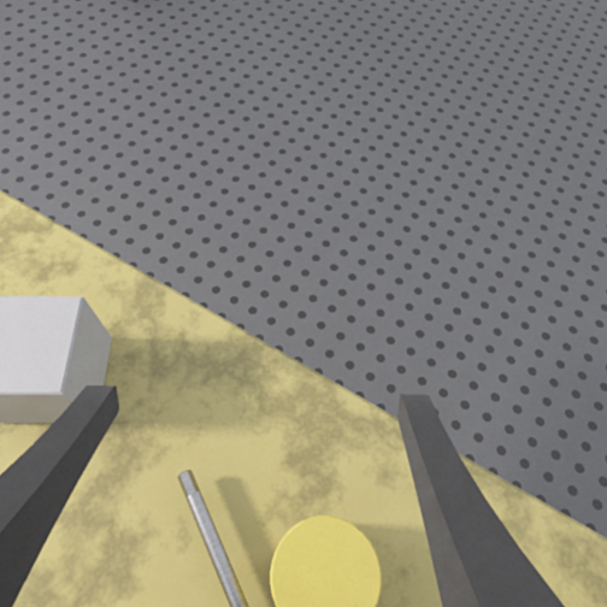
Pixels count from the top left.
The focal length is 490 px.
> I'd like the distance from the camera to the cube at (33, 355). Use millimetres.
Maybe 194 mm.
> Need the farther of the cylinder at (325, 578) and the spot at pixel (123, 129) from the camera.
The spot at pixel (123, 129) is further away.
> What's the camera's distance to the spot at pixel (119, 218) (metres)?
Roughly 1.08 m.
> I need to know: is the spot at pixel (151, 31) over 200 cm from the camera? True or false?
false
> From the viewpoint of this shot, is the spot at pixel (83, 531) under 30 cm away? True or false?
true
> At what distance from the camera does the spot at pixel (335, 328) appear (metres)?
The spot at pixel (335, 328) sits about 0.98 m away.
